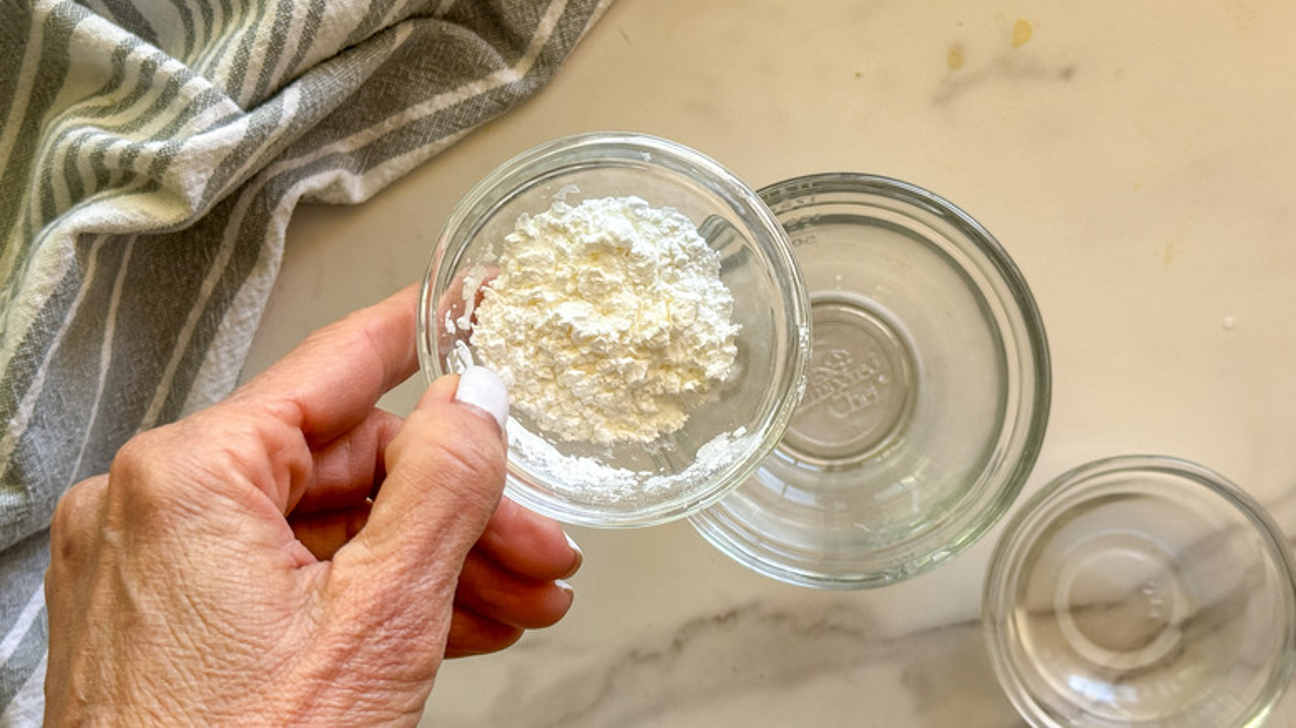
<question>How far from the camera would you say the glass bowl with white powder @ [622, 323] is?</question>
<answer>Its depth is about 28.4 cm.</answer>
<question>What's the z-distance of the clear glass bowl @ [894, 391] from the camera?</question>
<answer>Its depth is about 35.1 cm.</answer>
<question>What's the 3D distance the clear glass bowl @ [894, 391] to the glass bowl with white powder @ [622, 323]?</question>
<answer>approx 9.8 cm</answer>
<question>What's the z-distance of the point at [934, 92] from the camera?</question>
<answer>It's about 34.4 cm away.</answer>
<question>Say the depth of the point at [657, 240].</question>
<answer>29.4 cm, roughly.</answer>
